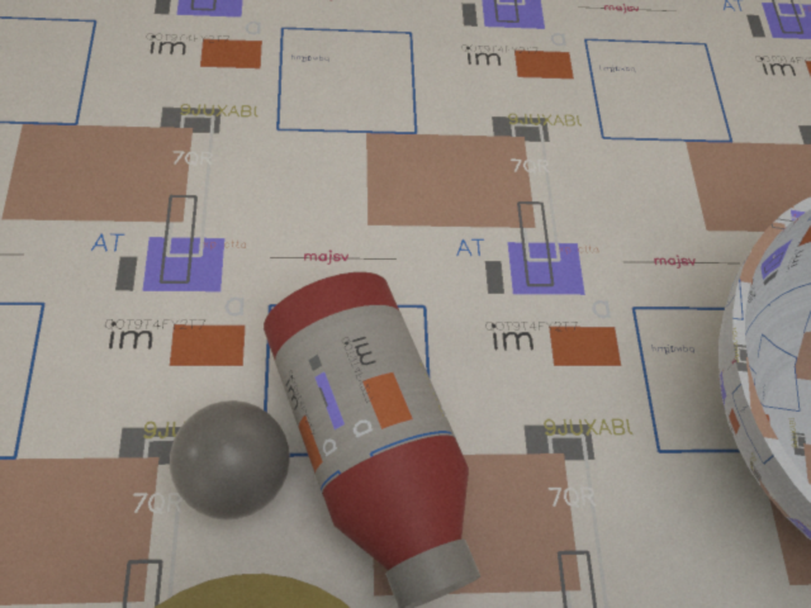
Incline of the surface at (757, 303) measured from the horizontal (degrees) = 59
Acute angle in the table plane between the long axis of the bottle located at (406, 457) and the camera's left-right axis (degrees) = 68
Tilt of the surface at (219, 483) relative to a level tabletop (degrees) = 38
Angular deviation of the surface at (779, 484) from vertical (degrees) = 10
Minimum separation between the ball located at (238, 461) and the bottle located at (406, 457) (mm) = 5
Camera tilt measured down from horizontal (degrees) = 63
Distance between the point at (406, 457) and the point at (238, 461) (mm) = 57
